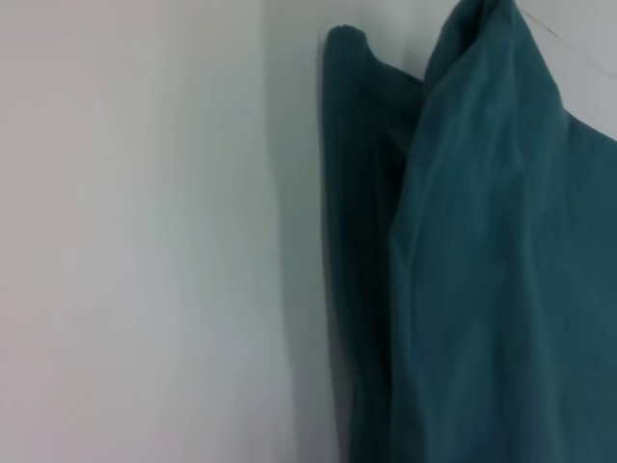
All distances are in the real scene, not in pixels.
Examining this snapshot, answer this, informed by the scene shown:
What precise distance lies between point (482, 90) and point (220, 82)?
10.2cm

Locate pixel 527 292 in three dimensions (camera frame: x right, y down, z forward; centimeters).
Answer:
(9.3, 2.4, 24.5)

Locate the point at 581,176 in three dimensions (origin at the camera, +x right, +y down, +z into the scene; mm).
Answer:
(174, -37, 370)

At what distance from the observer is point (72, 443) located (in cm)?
15.4

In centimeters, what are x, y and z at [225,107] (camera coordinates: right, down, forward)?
(-2.9, -4.8, 22.2)

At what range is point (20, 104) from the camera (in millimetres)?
176

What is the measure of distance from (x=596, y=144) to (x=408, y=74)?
0.172 meters

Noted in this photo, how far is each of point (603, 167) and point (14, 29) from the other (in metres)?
0.354

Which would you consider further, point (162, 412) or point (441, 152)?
point (441, 152)

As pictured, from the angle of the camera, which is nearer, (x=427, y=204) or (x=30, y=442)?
(x=30, y=442)

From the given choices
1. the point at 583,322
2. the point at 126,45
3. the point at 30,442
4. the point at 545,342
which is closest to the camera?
the point at 30,442

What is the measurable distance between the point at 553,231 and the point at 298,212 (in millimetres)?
172

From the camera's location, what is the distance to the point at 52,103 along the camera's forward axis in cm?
18.2

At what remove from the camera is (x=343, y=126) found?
0.250m

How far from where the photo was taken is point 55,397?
0.155m

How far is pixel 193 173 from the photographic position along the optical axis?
0.670 ft

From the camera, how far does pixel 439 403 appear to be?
20.7 cm

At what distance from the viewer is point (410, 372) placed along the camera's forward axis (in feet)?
0.651

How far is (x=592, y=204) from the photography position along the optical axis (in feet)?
1.203

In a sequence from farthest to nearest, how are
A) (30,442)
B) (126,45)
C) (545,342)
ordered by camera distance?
(545,342) → (126,45) → (30,442)

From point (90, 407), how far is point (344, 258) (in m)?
0.107

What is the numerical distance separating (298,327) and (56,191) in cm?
9.2

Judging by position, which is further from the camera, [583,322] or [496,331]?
[583,322]
